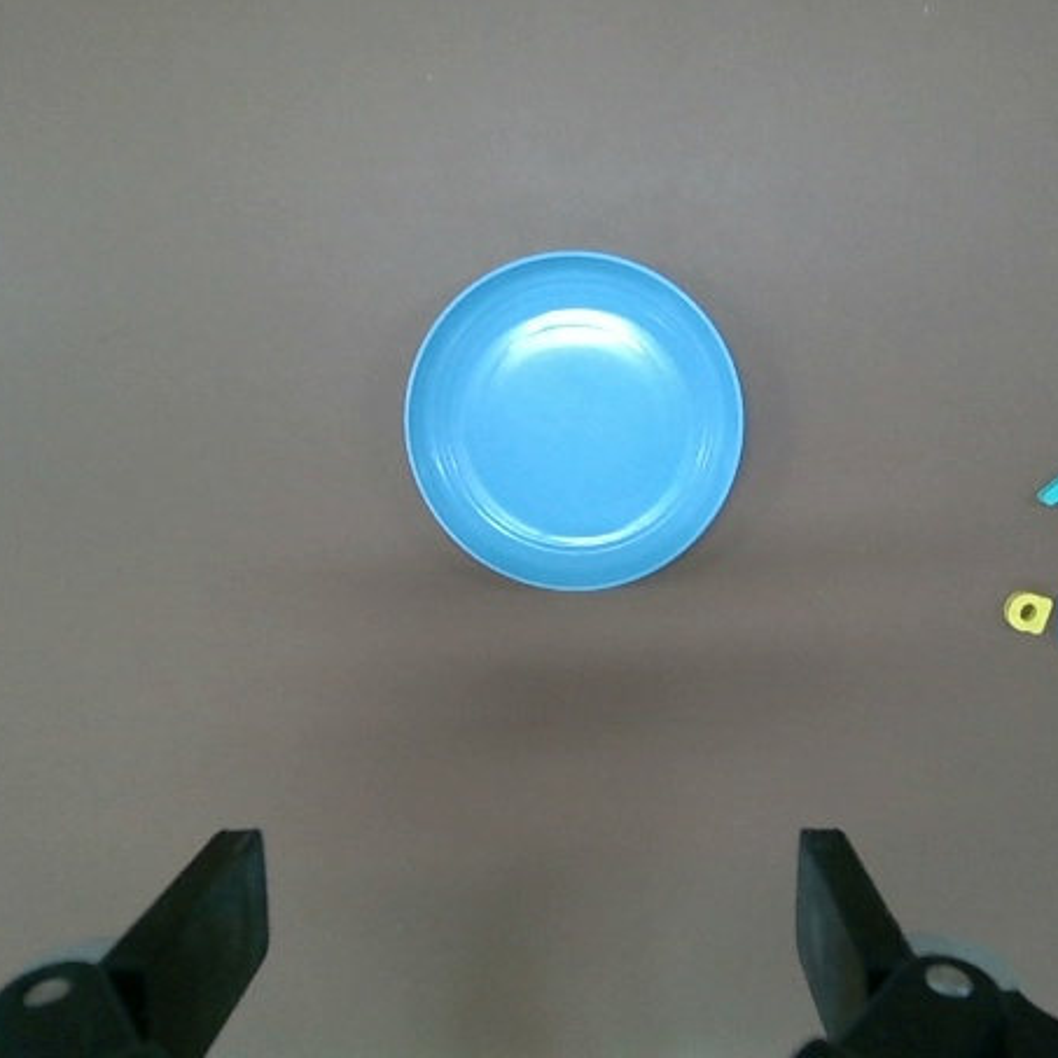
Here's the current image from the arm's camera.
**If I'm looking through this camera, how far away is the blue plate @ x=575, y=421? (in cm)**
Approximately 54.4 centimetres

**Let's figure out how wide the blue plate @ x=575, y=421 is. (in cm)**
Approximately 19.8 centimetres

